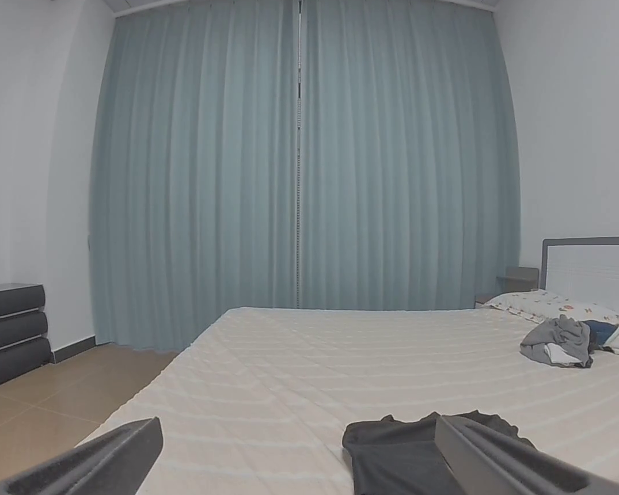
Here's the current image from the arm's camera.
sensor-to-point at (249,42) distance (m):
2.06
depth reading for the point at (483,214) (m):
2.04
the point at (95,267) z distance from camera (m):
2.02
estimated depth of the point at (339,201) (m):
2.04
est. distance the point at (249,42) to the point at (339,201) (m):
1.43
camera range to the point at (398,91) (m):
2.05
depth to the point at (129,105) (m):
2.06
